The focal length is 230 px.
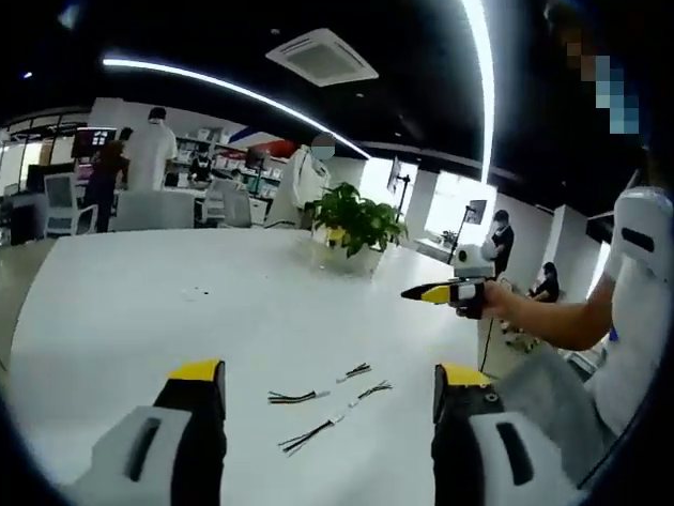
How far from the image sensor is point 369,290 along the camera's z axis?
73.2 cm

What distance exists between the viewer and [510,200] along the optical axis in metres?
3.95

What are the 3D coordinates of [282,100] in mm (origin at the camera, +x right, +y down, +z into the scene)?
(-999, -2889, 3460)

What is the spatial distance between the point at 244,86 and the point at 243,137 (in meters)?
1.78

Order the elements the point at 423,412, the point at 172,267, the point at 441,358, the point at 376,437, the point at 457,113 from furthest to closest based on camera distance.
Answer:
the point at 457,113 > the point at 172,267 > the point at 441,358 > the point at 423,412 > the point at 376,437

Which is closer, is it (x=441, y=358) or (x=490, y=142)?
(x=441, y=358)

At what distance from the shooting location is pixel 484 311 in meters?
0.34

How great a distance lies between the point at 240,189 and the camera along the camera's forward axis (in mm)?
2738

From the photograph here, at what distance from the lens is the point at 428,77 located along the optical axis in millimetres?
1929

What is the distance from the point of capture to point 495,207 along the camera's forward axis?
4158 millimetres

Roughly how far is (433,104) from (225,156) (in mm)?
4345

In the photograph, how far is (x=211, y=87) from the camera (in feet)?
9.62

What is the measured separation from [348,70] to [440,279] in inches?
95.52

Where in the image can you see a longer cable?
(334,418)

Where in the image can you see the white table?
(122, 316)

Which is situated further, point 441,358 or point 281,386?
point 441,358

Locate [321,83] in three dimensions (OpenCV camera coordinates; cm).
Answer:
(-19.8, -228.3, 241.9)

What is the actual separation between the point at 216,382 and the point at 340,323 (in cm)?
42.5

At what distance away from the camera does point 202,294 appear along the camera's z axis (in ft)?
1.42
